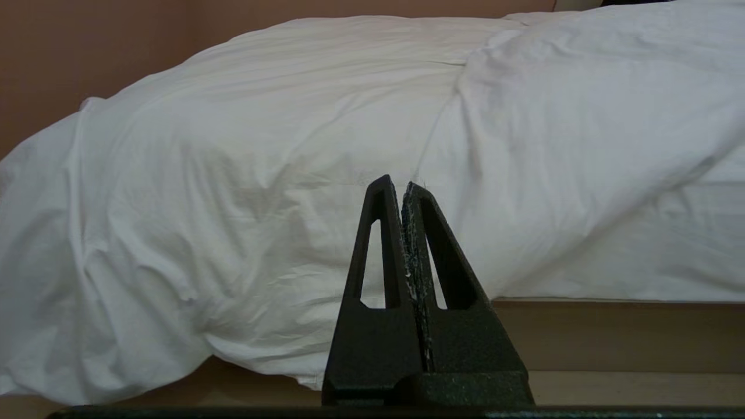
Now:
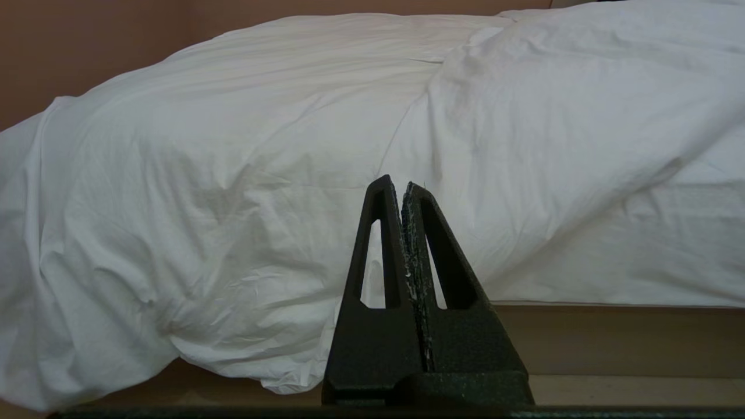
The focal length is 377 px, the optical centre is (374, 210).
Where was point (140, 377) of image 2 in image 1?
[177, 374]
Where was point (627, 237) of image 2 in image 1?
[656, 234]
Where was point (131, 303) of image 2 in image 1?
[171, 301]
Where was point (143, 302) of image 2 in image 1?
[182, 300]
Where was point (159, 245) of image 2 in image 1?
[199, 244]
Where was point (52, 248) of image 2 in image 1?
[96, 247]
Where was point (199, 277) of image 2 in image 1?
[238, 275]
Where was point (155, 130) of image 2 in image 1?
[195, 130]
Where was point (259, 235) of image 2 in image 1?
[298, 234]
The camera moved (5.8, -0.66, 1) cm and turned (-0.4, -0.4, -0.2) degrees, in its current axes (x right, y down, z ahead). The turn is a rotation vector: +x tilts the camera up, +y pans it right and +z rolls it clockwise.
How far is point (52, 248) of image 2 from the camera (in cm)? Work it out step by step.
Same point in image 1: (96, 247)
Lens distortion: small
Corrected for the turn = (96, 247) rotated by (0.4, 0.4, 0.2) degrees = (100, 243)
Shift in x = 100 - 52 = 48 px
Pixels from centre = 100 - 374 = -274 px
Depth = (focal length * move right - pixels from centre * move ahead) / shift = (377 * 5.8 - (-274) * 1) / 48 = (2186.6 - (-274)) / 48 = 2460.6 / 48 = 51.3 cm
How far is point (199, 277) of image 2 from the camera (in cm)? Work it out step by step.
Same point in image 1: (238, 275)
Lens distortion: small
Corrected for the turn = (238, 275) rotated by (0.4, 0.4, 0.2) degrees = (241, 272)
Shift in x = 241 - 199 = 42 px
Pixels from centre = 241 - 374 = -133 px
Depth = (focal length * move right - pixels from centre * move ahead) / shift = (377 * 5.8 - (-133) * 1) / 42 = (2186.6 - (-133)) / 42 = 2319.6 / 42 = 55.2 cm
